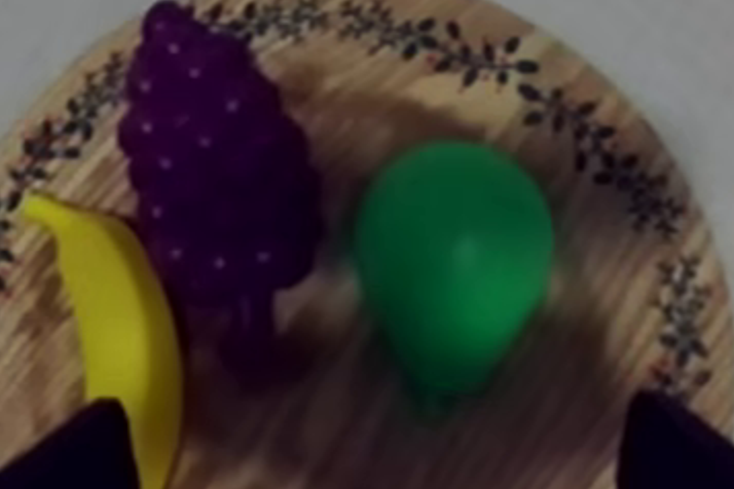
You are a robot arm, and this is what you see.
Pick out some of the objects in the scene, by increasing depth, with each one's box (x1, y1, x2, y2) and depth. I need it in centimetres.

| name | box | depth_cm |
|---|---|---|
| green toy pear | [354, 142, 553, 409] | 22.3 |
| purple toy grapes | [117, 0, 323, 388] | 24.1 |

